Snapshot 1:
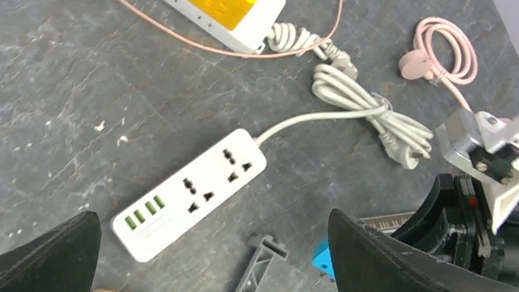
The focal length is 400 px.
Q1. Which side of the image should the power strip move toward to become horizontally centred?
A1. Right

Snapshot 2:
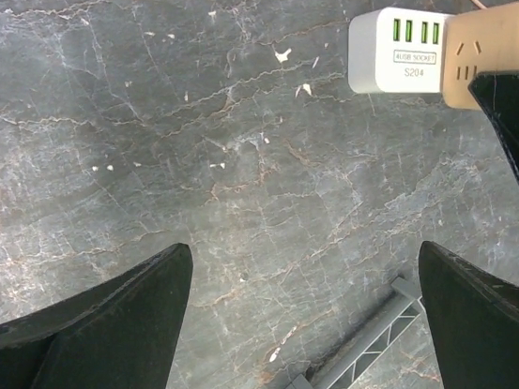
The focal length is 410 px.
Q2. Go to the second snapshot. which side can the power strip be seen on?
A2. Right

